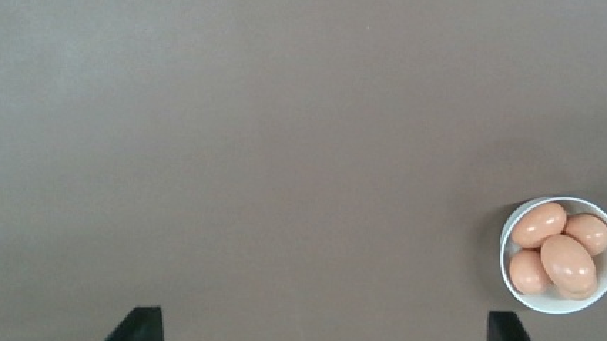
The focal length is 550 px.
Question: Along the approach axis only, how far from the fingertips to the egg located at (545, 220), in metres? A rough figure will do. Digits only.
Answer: 0.36

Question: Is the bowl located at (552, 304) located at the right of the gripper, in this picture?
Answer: Yes

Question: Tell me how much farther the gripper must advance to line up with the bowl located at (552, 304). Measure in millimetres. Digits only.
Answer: 360

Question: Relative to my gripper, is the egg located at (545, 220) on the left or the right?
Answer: right

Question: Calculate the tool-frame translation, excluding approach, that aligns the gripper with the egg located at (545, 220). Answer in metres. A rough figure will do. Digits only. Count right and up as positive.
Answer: [0.19, -0.08]

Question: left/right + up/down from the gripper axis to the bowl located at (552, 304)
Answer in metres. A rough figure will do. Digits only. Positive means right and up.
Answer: [0.20, -0.16]

